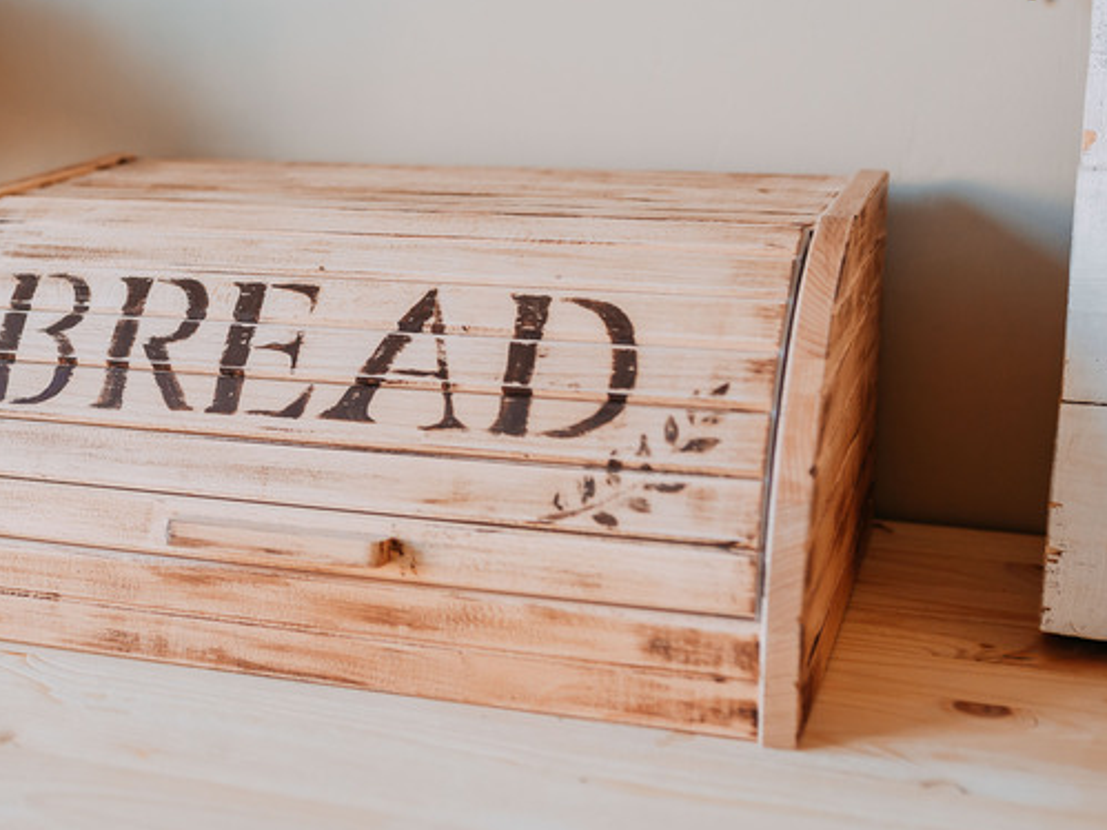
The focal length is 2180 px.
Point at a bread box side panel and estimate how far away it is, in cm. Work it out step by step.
Position in the image: (824, 456)
Edge pixels: (784, 744), (859, 176)
Apparent span = sqrt((859 - 784)^2 + (744 - 176)^2) = 573 px
Physical span: about 22.3 cm
Distance = focal length * physical span / apparent span = 2180 * 22.3 / 573 = 84.8 cm
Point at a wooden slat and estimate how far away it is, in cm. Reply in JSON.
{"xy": [327, 602], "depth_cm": 87.9}
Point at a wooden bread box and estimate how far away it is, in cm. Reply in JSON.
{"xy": [389, 433], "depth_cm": 87.2}
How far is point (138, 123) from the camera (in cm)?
118.3
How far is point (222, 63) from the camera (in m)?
1.157
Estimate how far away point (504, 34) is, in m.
1.097
